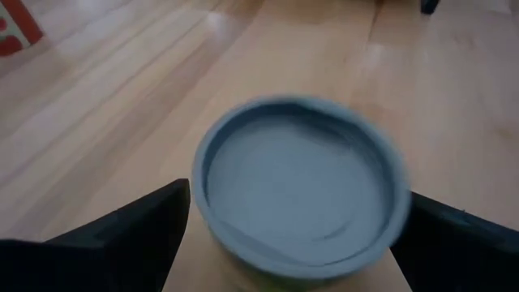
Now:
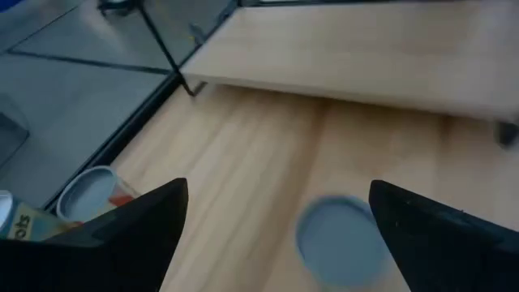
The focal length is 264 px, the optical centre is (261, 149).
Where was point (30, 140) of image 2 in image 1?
out of view
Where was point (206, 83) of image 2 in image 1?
out of view
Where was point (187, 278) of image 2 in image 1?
[93, 84]
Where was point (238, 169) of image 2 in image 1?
[172, 11]
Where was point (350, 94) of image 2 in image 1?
out of view
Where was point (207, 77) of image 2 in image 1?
out of view
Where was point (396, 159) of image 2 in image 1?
[336, 15]
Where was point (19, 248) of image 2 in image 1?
on the gripper
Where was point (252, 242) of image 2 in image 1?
[181, 59]
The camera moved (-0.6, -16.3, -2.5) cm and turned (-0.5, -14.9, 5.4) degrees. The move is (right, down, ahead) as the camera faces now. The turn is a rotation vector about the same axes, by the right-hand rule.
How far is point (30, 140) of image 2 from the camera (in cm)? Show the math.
In image 1: out of view, so can't triangulate
Depth by eye ≈ 207.9 cm
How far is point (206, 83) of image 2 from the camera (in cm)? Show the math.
In image 1: out of view, so can't triangulate
Depth by eye ≈ 44.0 cm
